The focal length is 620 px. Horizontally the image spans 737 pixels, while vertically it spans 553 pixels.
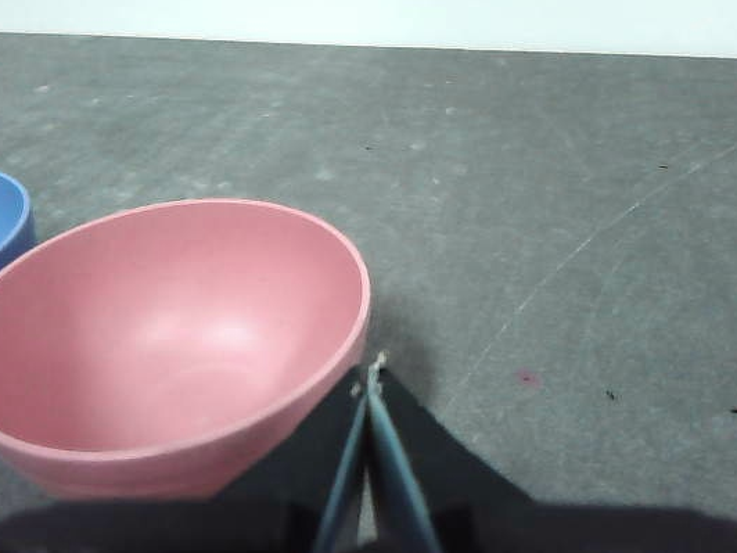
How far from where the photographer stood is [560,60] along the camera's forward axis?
68.9cm

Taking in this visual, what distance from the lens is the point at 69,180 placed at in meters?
0.473

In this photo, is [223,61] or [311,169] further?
[223,61]

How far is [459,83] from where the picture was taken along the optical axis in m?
0.635

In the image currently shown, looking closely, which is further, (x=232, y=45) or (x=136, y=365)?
(x=232, y=45)

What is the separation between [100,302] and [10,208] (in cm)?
9.9

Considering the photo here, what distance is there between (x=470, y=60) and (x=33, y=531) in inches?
27.91

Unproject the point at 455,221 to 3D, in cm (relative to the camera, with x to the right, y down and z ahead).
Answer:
(5.8, -3.7, 41.4)

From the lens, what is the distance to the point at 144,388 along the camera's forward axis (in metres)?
0.269

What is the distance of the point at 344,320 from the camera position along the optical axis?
0.242 metres

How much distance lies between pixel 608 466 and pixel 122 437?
19.4cm

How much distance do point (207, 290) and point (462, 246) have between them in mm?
168

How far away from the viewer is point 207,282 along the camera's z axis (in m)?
0.288

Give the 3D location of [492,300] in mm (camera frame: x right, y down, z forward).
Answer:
(68, 13, 345)

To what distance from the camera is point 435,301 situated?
1.132 ft

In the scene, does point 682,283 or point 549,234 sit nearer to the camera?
point 682,283

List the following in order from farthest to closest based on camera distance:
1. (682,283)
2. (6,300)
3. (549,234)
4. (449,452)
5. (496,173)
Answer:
1. (496,173)
2. (549,234)
3. (682,283)
4. (6,300)
5. (449,452)

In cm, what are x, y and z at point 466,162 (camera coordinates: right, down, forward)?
(7.6, -8.9, 48.5)

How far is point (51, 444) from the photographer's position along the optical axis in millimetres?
221

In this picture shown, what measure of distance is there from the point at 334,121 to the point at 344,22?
250 mm

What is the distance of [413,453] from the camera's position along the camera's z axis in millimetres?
92

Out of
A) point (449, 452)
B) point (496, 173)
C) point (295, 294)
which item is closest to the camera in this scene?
point (449, 452)

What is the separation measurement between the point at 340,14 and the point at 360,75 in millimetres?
131
